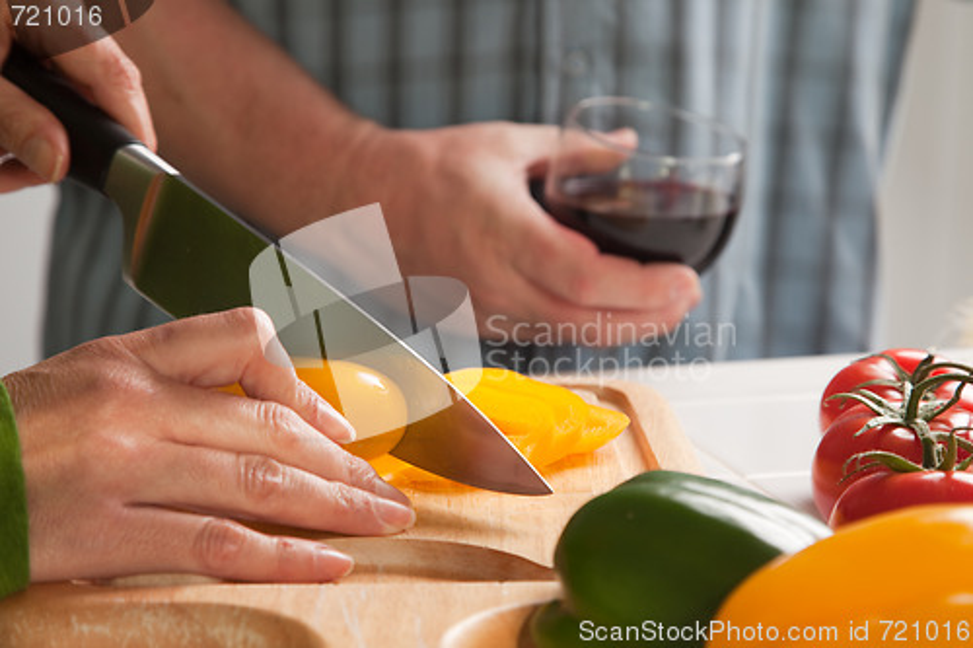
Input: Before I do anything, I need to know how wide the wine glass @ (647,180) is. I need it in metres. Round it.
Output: 0.09
